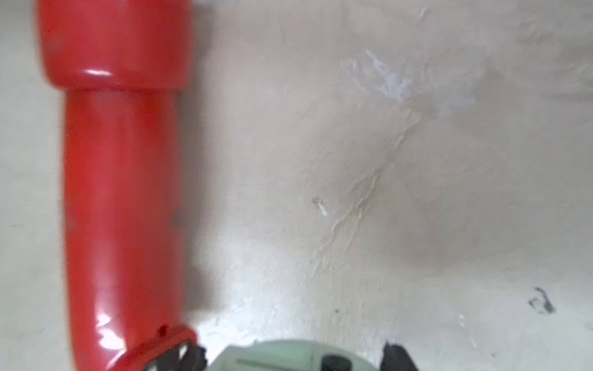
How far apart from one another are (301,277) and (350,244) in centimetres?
2.1

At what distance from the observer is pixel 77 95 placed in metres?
0.120

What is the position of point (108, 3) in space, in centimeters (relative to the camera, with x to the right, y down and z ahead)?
(-5.1, -4.6, 10.9)

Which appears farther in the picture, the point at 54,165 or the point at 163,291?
the point at 54,165

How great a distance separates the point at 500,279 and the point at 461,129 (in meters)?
0.049

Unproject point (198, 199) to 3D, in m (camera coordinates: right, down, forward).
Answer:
(-0.036, 0.004, 0.155)

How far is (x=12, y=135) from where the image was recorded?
0.163m

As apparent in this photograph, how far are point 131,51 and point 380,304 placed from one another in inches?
4.37

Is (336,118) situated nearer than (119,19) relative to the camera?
No

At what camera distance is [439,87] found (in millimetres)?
141

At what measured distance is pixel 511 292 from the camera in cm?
14.7

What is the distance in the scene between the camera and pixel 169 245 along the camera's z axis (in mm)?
131

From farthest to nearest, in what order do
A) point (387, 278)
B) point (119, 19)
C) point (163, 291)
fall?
point (387, 278), point (163, 291), point (119, 19)

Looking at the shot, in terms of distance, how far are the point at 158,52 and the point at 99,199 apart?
0.141 ft

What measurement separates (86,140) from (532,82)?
0.141 meters

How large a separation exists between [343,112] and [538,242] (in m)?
0.076

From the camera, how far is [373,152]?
0.146 meters

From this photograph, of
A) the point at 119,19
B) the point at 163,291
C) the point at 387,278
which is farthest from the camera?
the point at 387,278

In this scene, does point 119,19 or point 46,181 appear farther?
point 46,181

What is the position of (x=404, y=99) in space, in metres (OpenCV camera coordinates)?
(0.037, -0.028, 0.143)

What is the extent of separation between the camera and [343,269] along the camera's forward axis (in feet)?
0.499

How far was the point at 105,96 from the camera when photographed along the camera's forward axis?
0.389 ft

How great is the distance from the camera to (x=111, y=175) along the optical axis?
0.122 meters
